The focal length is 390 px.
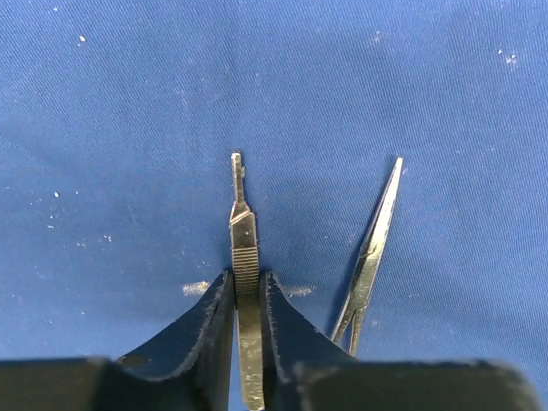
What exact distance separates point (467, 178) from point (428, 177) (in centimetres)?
1.3

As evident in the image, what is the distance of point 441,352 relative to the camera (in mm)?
158

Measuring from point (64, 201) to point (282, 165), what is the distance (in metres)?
0.076

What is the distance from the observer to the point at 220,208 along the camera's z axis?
0.435 ft

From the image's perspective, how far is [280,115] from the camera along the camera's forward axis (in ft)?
0.396

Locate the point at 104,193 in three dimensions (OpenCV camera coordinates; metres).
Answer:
(-0.057, -0.004, 0.131)

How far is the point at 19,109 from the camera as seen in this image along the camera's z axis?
12.0 cm

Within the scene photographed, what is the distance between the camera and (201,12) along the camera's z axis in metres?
0.110

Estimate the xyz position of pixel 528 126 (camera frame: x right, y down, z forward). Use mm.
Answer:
(80, -25, 122)

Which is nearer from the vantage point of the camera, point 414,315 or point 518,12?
point 518,12

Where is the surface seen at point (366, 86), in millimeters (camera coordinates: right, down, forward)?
(28, -36, 118)

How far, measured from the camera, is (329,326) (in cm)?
15.2

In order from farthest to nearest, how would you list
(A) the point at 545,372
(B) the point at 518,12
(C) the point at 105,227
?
1. (A) the point at 545,372
2. (C) the point at 105,227
3. (B) the point at 518,12

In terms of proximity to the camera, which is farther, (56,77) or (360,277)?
(360,277)

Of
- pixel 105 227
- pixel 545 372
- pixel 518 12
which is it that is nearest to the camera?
pixel 518 12

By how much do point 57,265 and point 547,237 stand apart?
0.178m

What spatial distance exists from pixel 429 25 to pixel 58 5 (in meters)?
0.105

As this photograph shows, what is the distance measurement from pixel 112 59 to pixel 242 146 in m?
0.046

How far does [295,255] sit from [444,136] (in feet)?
0.207

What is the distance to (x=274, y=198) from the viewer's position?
0.430 ft

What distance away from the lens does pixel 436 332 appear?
0.503ft

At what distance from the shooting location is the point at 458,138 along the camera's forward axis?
12.4 cm

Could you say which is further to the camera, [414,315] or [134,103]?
[414,315]
